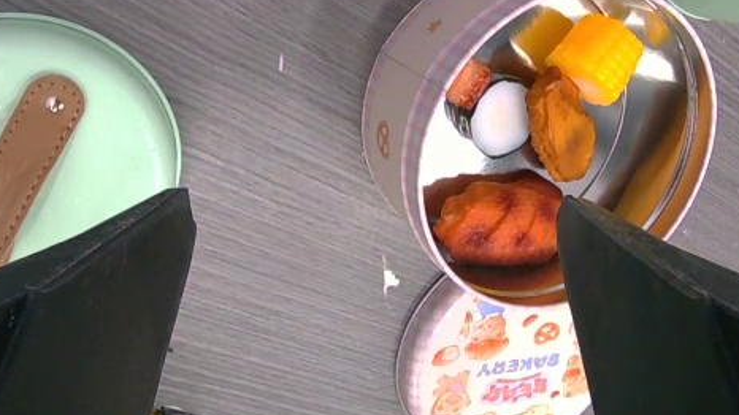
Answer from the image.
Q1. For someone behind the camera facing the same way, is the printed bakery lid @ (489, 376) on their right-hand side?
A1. yes

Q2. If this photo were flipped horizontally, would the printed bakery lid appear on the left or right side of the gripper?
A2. left

